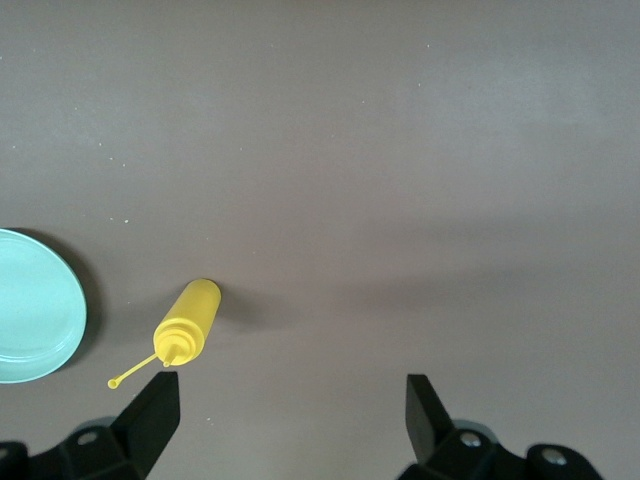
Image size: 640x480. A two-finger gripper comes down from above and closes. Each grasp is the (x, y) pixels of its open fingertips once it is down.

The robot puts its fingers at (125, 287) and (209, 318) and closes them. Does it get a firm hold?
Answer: No

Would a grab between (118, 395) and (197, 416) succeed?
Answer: No

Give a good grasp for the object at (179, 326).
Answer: [[152, 300], [186, 371]]

